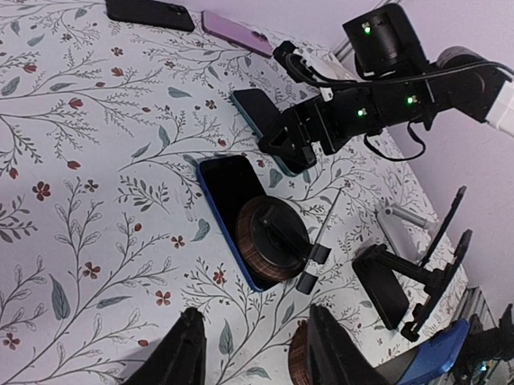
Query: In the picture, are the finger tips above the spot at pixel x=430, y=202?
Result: no
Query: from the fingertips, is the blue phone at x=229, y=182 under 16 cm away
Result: no
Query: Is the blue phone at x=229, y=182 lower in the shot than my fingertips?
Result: no
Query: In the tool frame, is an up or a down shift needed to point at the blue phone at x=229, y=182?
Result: down
